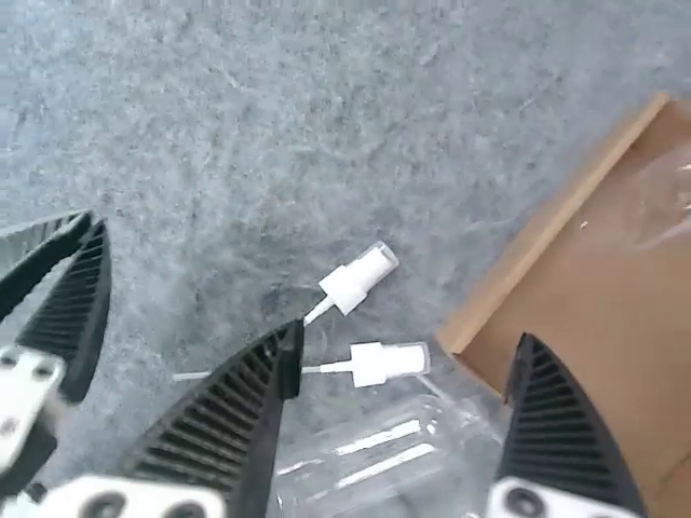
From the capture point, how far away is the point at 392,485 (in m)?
0.270

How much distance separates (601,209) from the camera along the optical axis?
0.289 meters

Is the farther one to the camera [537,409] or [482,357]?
[482,357]

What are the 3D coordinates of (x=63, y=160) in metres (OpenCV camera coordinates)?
(-0.166, -0.057, 0.278)

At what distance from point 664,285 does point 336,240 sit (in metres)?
0.197

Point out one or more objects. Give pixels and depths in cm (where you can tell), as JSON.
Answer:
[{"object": "clear bottle", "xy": [367, 453]}, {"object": "cardboard box", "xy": [606, 303], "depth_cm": 28.9}]

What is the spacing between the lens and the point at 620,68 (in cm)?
27.2

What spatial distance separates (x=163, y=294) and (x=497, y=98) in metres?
0.216

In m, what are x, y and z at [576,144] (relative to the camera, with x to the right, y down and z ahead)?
(0.121, -0.063, 0.267)

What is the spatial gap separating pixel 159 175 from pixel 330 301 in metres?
0.120

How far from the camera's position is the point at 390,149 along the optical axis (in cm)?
27.4

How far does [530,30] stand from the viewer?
27.3 cm

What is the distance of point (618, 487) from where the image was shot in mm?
79

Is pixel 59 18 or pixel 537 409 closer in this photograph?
pixel 537 409

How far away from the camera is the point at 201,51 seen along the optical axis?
0.913 ft

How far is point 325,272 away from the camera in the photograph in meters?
0.273

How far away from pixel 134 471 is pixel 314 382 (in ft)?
0.637

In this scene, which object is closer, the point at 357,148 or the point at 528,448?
the point at 528,448
